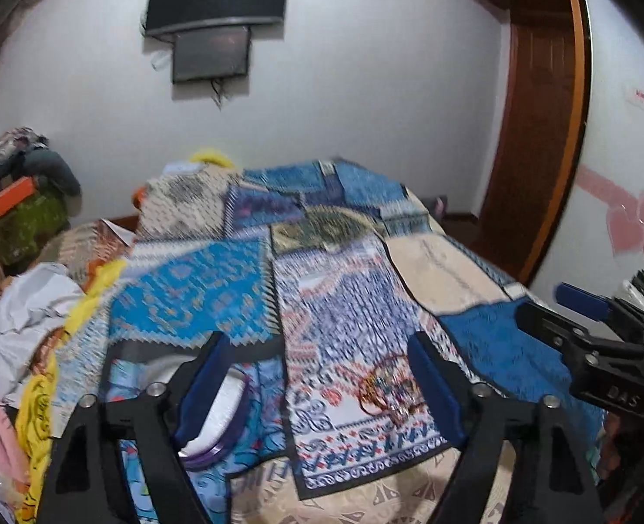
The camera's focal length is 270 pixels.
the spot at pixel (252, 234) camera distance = 50 cm
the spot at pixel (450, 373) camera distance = 8 cm
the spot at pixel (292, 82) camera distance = 122 cm
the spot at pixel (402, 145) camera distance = 161 cm
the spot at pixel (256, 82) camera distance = 116 cm
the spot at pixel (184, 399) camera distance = 7 cm
